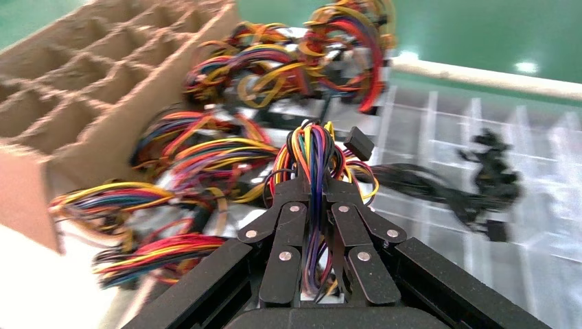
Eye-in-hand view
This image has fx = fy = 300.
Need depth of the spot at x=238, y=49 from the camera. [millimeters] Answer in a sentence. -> Measured from the camera, the spot at x=238, y=49 is 456 millimeters away.
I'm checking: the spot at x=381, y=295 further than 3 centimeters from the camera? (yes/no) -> Yes
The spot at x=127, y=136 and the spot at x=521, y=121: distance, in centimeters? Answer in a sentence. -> The spot at x=521, y=121 lies at a distance from the spot at x=127, y=136 of about 63.3 centimeters.
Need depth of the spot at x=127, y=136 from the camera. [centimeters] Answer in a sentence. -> The depth of the spot at x=127, y=136 is 37.1 centimeters.
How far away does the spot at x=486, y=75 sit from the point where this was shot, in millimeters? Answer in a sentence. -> The z-distance from the camera to the spot at x=486, y=75 is 544 millimeters.
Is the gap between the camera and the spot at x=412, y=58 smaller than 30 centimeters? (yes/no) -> No
